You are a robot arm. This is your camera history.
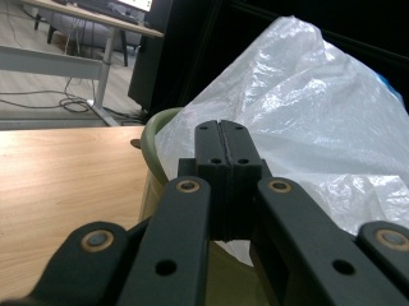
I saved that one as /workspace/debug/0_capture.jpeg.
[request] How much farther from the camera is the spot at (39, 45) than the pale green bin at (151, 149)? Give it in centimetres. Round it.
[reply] The gap is 294 cm.
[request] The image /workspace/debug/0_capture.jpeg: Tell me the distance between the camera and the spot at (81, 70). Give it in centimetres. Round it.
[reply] 192 cm.
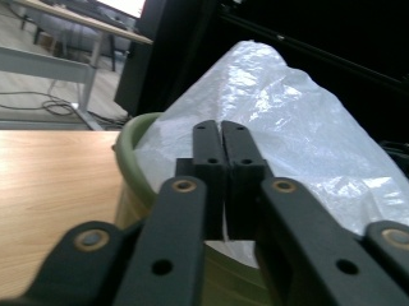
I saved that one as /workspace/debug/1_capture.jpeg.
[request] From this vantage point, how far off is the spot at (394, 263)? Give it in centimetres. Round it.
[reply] Maybe 6 cm.
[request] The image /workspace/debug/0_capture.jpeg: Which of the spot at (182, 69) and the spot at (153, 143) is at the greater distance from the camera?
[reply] The spot at (182, 69) lies farther out.
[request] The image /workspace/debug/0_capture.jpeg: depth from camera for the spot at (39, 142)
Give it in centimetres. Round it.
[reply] The spot at (39, 142) sits about 49 cm away.
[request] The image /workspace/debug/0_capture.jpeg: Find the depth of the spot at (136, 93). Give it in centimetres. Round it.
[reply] Around 226 cm.
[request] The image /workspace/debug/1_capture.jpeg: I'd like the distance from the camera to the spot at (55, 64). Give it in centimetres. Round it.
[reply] It's 180 cm away.
